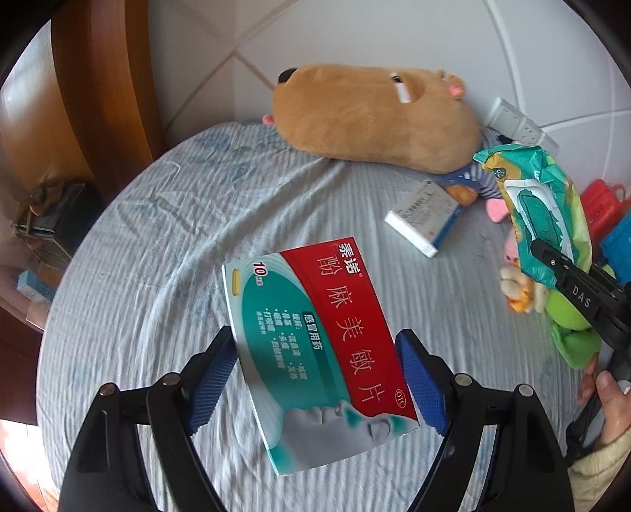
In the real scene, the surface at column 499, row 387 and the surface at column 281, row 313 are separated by 27 centimeters, point to point.
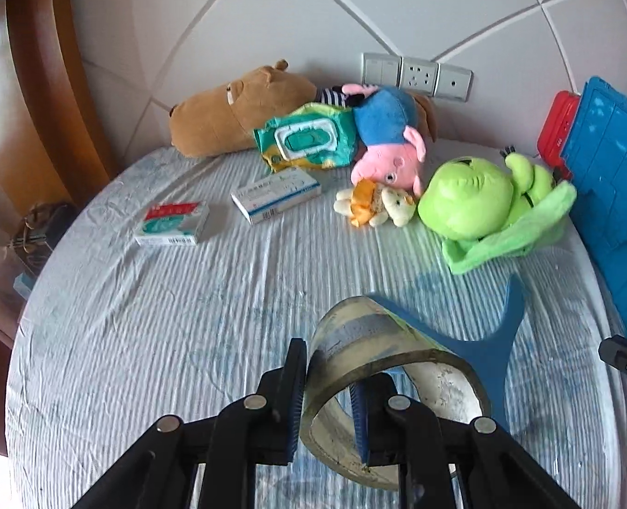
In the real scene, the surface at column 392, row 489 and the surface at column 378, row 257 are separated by 28 centimeters, point to point.
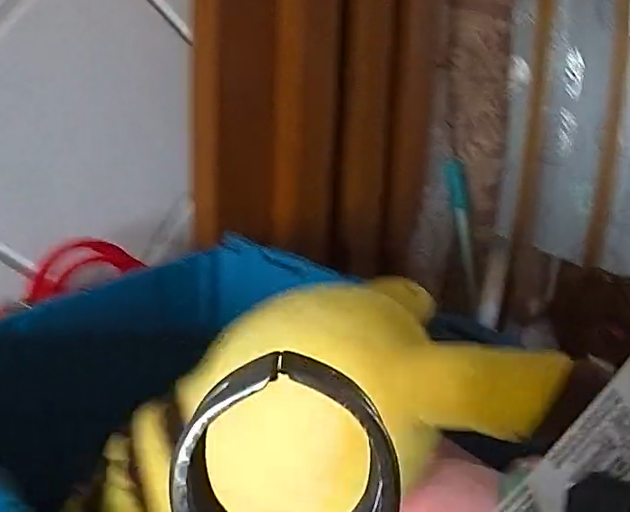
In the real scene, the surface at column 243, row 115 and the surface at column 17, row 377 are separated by 48 centimeters, point to point.
